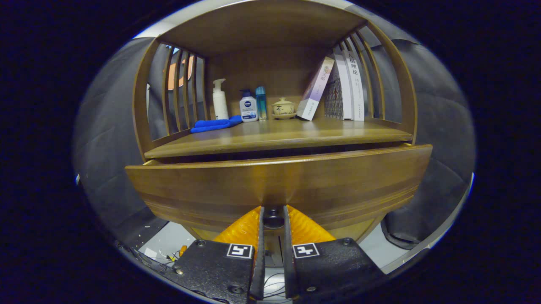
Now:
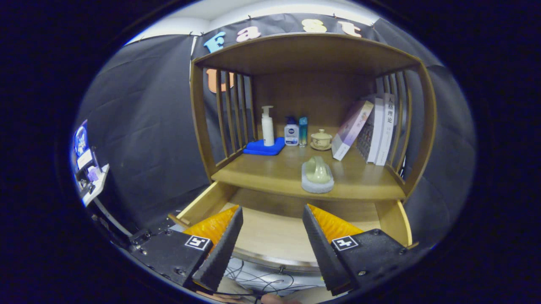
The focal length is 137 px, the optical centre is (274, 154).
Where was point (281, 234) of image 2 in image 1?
hidden
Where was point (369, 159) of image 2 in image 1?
[345, 116]
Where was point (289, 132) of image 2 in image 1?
[246, 106]
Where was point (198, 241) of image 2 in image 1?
on the gripper
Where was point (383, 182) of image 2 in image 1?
[376, 127]
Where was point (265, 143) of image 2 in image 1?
[217, 119]
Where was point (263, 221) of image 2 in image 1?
hidden
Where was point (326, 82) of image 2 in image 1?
[281, 55]
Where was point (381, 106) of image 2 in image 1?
[342, 61]
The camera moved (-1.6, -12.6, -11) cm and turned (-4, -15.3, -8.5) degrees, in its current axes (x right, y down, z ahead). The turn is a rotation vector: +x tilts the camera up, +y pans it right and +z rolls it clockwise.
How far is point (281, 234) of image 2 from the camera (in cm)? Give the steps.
Match in image 1: hidden, so can't triangulate
Estimated depth ~ 27.8 cm
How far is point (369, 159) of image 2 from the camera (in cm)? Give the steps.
Match in image 1: (345, 116)
Lens distortion: too large to triangulate
Estimated depth ~ 36.5 cm
